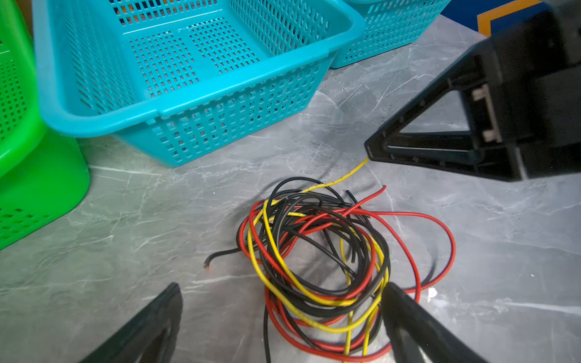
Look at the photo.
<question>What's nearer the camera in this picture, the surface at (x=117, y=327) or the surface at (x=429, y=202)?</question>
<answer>The surface at (x=117, y=327)</answer>
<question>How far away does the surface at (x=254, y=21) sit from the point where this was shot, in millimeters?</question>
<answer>329 millimeters</answer>
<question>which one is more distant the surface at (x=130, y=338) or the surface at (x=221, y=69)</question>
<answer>The surface at (x=221, y=69)</answer>
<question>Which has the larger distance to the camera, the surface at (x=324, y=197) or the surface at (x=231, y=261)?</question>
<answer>The surface at (x=324, y=197)</answer>
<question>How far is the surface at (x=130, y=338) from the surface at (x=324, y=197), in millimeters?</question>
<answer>178 millimeters</answer>
